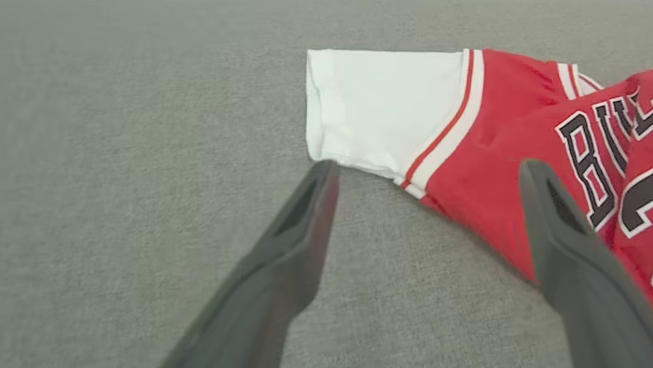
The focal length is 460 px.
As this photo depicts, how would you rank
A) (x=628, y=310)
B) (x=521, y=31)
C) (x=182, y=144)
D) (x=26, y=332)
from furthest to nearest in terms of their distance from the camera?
(x=521, y=31)
(x=182, y=144)
(x=26, y=332)
(x=628, y=310)

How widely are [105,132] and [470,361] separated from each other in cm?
22.1

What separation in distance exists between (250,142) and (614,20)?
35.7 centimetres

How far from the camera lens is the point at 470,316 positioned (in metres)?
0.21

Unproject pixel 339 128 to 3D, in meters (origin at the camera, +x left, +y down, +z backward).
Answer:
(-0.007, -0.032, -0.266)

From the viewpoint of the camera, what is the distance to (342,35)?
1.102ft

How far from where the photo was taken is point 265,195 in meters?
0.25

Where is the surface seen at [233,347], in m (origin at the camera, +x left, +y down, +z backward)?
(0.012, 0.023, -0.071)

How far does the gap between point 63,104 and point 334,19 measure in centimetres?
18.5

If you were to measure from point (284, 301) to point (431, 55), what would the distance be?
269 mm

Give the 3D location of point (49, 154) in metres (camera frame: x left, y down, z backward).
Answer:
(0.139, -0.016, -0.264)

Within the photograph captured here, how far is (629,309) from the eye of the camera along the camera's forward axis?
61 mm

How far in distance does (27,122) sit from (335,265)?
0.19 m

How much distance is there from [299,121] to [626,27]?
32.6 centimetres

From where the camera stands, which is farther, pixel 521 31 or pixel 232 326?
pixel 521 31

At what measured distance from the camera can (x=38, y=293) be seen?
0.22 meters

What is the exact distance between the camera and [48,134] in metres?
0.27

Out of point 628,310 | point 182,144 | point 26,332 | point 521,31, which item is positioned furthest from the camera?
point 521,31

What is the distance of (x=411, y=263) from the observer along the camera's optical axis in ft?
0.74

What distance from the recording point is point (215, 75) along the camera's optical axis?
0.30 m

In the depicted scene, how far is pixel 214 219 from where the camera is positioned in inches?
9.42

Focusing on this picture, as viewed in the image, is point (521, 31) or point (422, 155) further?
point (521, 31)

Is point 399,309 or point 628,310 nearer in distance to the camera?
point 628,310
